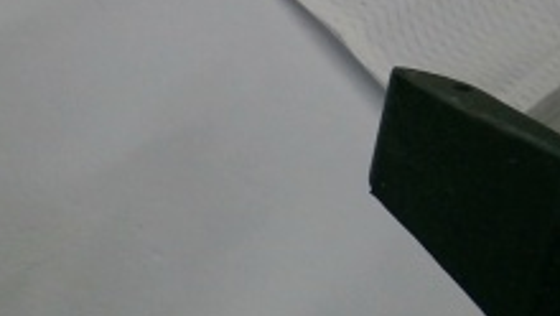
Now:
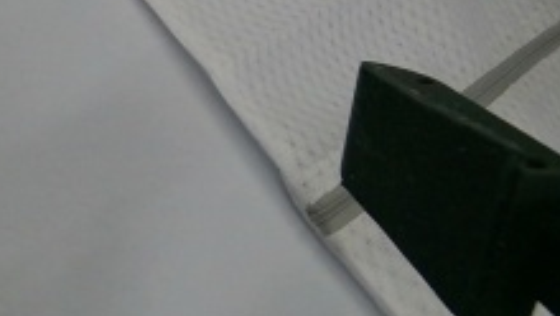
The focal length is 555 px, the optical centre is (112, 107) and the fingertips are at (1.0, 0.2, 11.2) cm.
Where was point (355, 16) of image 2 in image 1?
out of view
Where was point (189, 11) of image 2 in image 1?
out of view
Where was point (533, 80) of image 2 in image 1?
out of view
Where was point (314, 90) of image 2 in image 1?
[448, 52]
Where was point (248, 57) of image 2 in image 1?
[377, 20]
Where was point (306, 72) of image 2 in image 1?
[437, 35]
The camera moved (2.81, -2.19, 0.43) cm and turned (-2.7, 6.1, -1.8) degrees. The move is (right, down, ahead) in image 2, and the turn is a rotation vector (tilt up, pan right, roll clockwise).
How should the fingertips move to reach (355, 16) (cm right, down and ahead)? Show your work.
Same point in image 1: out of view, so can't triangulate
Estimated depth ~ 25.4 cm
Right of the camera = (x - centre x) * depth / focal length = (355 - 112) * 25.4 / 555 = 11.1 cm
Down from the camera = (y - centre y) * depth / focal length = (16 - 107) * 25.4 / 555 = -4.2 cm
From the fingertips = (right, down, depth) - fingertips = (11.1, -4.2, 25.4) - (1.0, 0.2, 11.2) = (10.1, -4.4, 14.2) cm
Between the fingers? no
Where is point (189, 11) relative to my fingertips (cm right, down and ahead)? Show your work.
Same point in image 1: out of view, so can't triangulate
Estimated depth ~ 23.3 cm
Right of the camera = (x - centre x) * depth / focal length = (189 - 112) * 23.3 / 555 = 3.2 cm
Down from the camera = (y - centre y) * depth / focal length = (11 - 107) * 23.3 / 555 = -4.0 cm
From the fingertips = (right, down, depth) - fingertips = (3.2, -4.0, 23.3) - (1.0, 0.2, 11.2) = (2.2, -4.2, 12.1) cm
Between the fingers? no
